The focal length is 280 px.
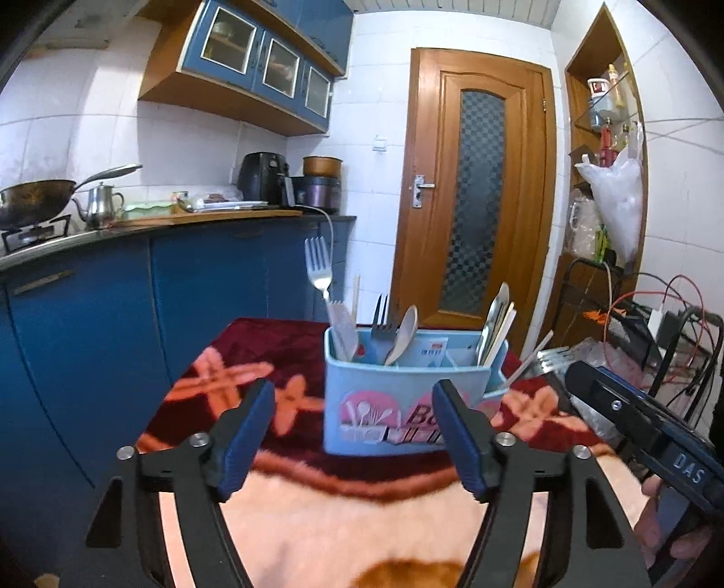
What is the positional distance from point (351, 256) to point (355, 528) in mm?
1582

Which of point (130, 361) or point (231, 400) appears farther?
point (130, 361)

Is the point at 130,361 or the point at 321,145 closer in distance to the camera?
the point at 130,361

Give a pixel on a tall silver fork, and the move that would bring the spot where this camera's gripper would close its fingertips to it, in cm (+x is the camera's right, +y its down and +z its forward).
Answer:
(319, 267), offset (-3.7, -7.8, 15.4)

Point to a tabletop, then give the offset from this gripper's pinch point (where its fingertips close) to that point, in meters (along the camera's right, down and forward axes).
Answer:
(254,362), offset (-0.153, 0.045, 0.265)

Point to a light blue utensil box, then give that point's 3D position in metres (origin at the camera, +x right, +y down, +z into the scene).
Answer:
(407, 407), at (0.045, 0.087, 0.232)

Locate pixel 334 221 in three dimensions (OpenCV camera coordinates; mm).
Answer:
(-114, -464, 1424)

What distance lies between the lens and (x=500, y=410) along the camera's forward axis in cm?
34.0

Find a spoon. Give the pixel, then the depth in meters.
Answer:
[403,335], 0.254 meters

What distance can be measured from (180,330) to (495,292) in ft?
4.799

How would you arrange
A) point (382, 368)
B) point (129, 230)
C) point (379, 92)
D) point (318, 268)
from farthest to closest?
point (379, 92) → point (129, 230) → point (318, 268) → point (382, 368)

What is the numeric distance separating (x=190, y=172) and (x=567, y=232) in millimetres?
1778

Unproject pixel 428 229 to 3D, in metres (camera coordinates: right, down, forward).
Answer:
(0.381, -0.416, 1.391)

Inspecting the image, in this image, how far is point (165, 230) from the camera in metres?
0.535

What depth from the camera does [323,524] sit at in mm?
176

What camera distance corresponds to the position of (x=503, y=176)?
1.202 meters

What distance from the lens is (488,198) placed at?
1.268 meters

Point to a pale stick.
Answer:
(356, 292)

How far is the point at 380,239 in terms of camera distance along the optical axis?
1.581 m

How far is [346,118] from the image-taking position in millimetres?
1408

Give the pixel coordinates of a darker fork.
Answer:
[383, 324]

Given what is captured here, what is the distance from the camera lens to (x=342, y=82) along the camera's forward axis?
1.327 metres

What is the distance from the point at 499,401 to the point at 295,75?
1.548 m
